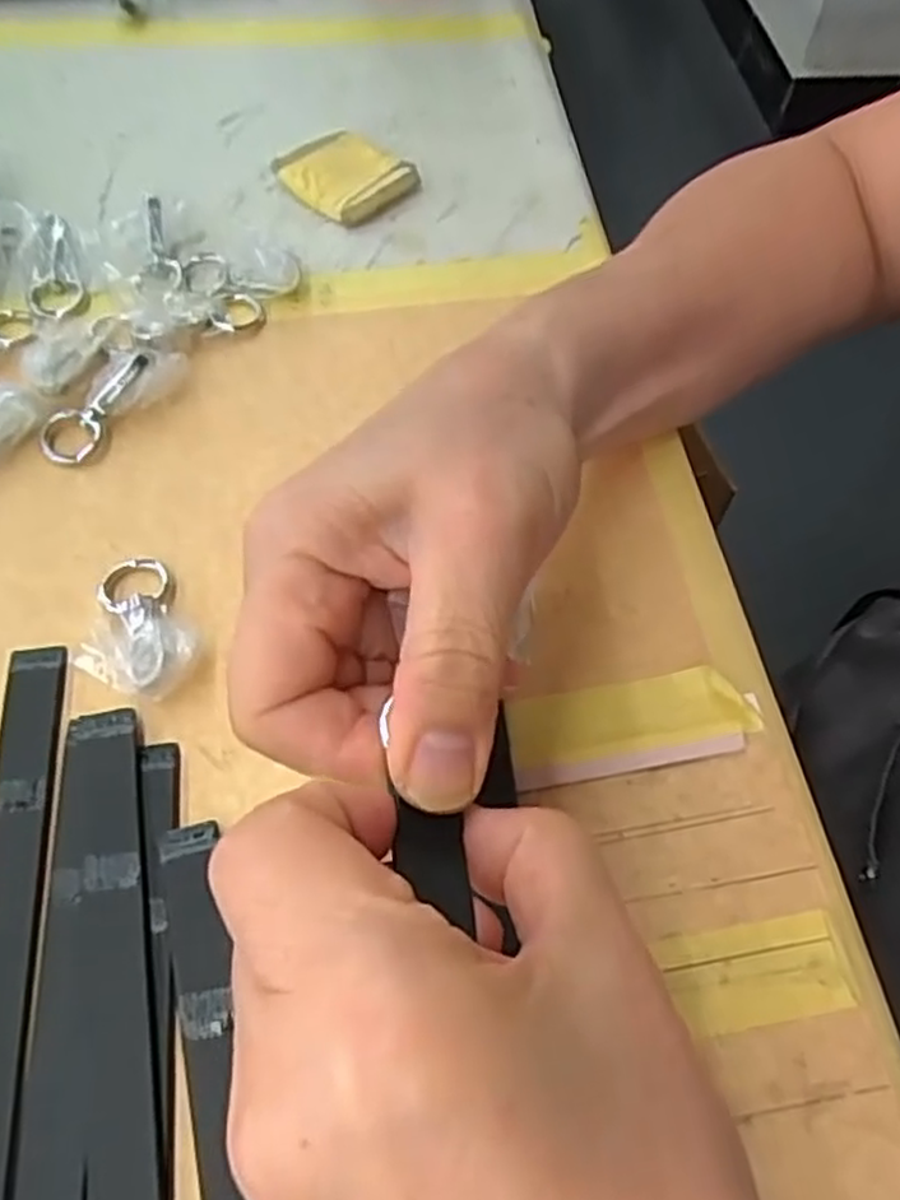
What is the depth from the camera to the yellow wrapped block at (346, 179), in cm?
38.3
